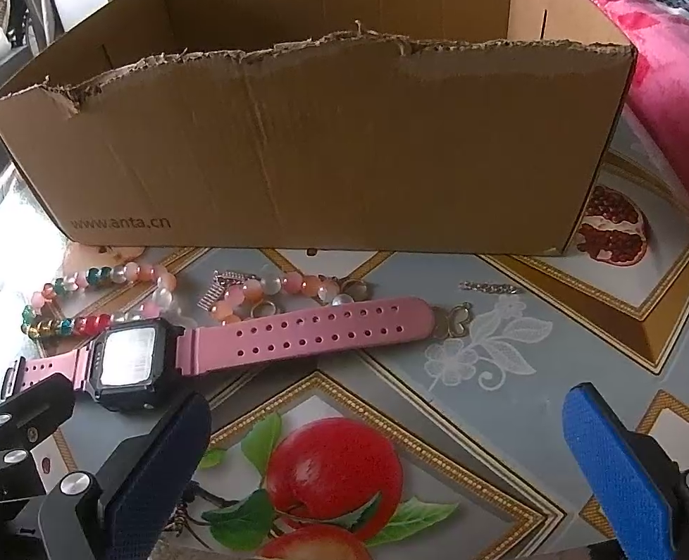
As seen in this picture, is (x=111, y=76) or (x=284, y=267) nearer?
(x=111, y=76)

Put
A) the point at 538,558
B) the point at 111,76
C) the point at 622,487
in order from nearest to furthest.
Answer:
1. the point at 622,487
2. the point at 538,558
3. the point at 111,76

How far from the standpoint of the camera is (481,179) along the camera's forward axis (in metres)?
0.17

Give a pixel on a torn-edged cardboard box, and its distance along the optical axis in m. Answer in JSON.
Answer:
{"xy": [318, 160], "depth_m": 0.173}

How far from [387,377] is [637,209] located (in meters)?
0.18

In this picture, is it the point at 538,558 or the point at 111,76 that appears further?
the point at 111,76

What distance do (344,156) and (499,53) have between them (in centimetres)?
7.3

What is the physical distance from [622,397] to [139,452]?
17.9 centimetres

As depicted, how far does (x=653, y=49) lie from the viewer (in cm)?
31.1

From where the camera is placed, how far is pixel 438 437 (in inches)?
6.23

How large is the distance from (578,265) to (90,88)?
244 millimetres

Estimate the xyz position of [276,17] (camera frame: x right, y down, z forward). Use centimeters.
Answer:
(-6.4, -22.8, 32.7)

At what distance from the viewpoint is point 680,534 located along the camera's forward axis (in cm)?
5.1

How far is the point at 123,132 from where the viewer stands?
16.7 centimetres

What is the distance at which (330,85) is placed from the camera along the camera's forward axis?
14.2 centimetres

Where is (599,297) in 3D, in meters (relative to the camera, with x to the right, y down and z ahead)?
(0.123, 0.009, 0.185)

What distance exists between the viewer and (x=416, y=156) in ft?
0.54

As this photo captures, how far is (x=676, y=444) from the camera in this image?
13.5 centimetres
